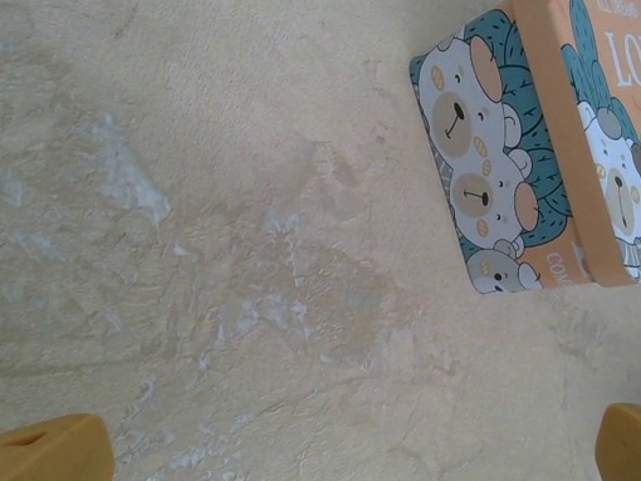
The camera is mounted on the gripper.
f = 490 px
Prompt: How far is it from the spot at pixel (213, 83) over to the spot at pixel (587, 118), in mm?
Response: 138

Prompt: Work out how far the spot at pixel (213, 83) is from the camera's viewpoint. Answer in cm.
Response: 17.4

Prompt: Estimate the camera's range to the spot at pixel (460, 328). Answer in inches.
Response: 9.0

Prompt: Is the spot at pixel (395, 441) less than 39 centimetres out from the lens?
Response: yes

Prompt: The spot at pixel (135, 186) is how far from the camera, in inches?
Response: 5.9

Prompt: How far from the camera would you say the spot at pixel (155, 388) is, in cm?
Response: 14.3

